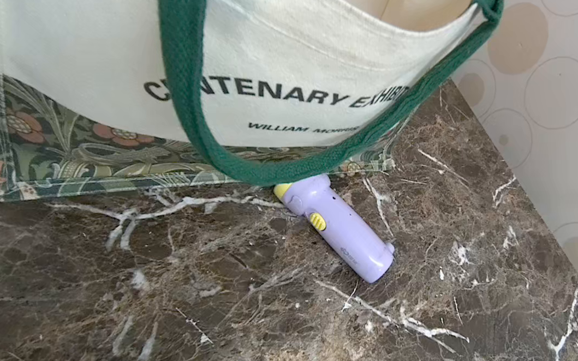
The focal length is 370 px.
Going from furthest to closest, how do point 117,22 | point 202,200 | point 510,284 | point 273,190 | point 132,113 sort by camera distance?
point 510,284 → point 273,190 → point 202,200 → point 132,113 → point 117,22

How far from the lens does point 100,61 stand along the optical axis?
7.84 inches

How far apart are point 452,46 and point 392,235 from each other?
0.219 metres

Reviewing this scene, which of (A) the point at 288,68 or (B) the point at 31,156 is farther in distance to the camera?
(B) the point at 31,156

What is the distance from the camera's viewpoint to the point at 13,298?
0.255 metres

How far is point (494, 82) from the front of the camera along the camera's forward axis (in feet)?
1.995

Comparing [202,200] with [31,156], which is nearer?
[31,156]

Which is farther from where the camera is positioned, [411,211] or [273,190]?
[411,211]

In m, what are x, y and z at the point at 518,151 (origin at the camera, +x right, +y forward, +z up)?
(0.403, 0.582, 0.050)

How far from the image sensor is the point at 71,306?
0.260 metres

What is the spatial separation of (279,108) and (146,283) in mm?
157

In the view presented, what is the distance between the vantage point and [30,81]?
22.9cm

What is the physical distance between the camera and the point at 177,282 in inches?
11.24

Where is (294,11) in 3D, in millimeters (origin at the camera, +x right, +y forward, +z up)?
(4, 149, 61)

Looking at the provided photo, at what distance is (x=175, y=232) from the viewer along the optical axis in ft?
1.004

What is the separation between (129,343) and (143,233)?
2.92 inches

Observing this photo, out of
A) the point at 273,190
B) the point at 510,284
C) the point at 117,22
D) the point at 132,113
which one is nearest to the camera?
the point at 117,22

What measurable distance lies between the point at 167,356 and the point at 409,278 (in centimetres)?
22.1

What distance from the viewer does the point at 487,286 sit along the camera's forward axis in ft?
1.248

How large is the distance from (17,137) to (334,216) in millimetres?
214

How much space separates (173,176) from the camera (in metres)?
0.326

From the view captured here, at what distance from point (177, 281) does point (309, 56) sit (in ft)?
0.621

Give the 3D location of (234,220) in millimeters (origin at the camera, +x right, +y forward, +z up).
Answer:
(-43, 327, -32)
